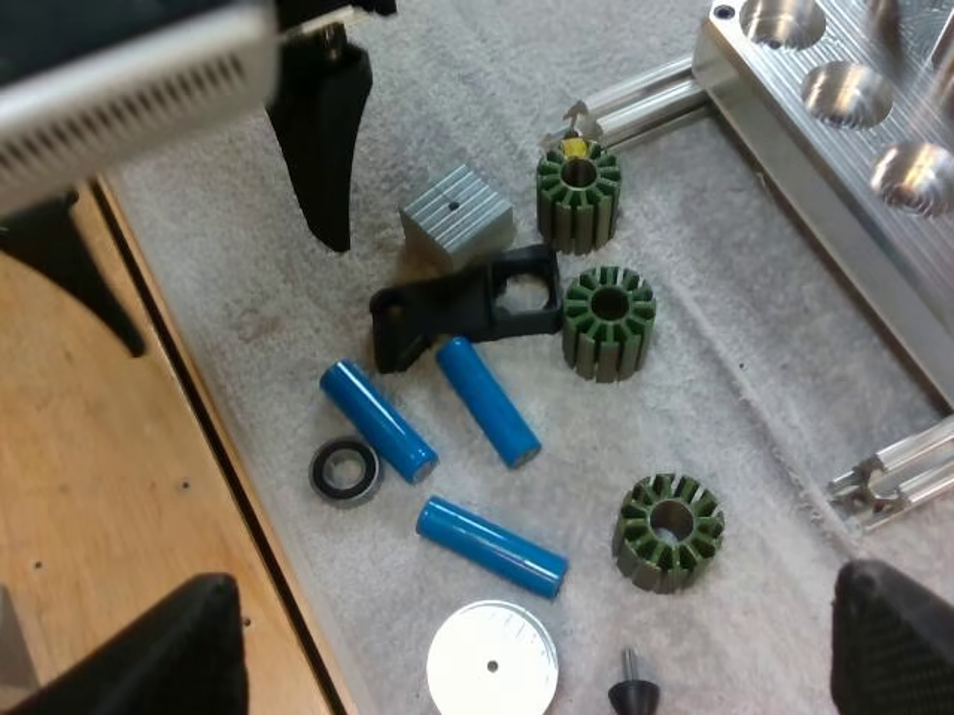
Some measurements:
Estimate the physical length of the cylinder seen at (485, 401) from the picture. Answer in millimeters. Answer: Roughly 66 millimeters at its longest.
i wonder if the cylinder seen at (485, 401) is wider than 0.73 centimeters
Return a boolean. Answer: True
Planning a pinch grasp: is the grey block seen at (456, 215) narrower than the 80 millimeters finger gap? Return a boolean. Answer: True
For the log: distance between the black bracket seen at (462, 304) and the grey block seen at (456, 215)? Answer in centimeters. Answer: Close to 4.3 centimeters.
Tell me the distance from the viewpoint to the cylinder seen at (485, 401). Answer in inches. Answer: The depth is 15.6 inches.
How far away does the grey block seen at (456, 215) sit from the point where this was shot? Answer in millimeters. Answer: 422 millimeters, roughly.
